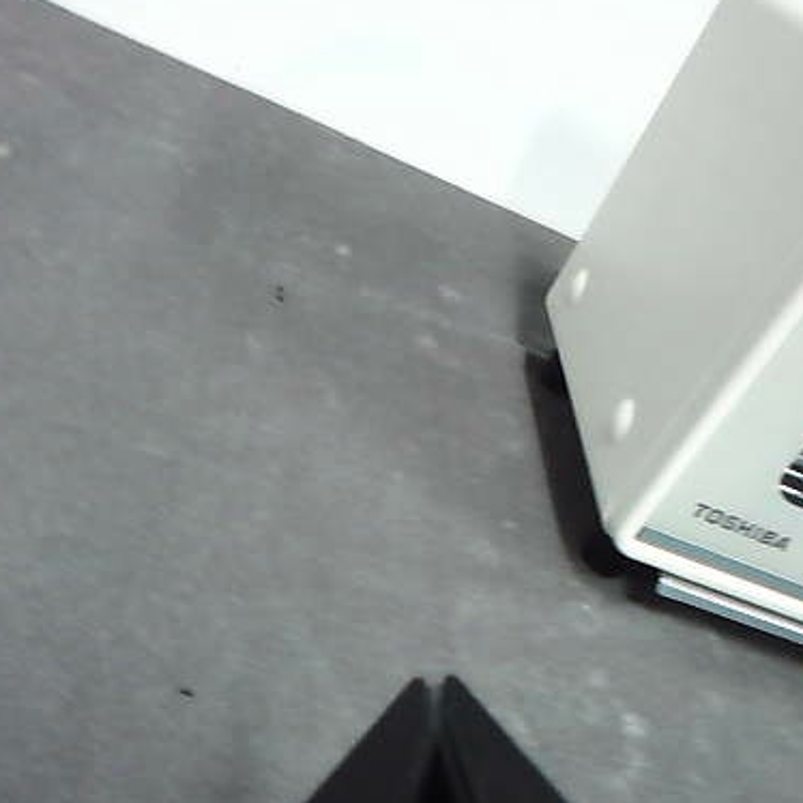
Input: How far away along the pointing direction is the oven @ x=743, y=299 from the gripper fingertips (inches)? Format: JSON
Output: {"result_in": 8.8}
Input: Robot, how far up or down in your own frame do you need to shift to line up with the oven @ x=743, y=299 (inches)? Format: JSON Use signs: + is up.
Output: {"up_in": 0.4}
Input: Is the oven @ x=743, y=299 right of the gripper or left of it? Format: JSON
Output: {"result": "right"}
